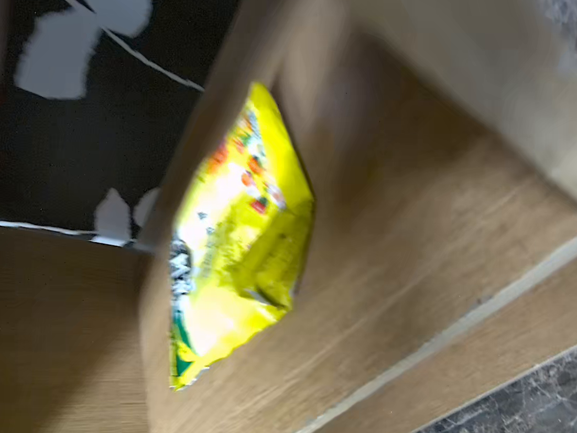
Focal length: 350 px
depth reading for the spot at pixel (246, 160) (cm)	18.4
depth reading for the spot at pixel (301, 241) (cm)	16.6
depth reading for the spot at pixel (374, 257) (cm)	14.0
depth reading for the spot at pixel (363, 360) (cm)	13.4
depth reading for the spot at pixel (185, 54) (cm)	35.9
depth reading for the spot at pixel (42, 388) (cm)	21.3
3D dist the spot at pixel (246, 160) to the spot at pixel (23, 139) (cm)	26.3
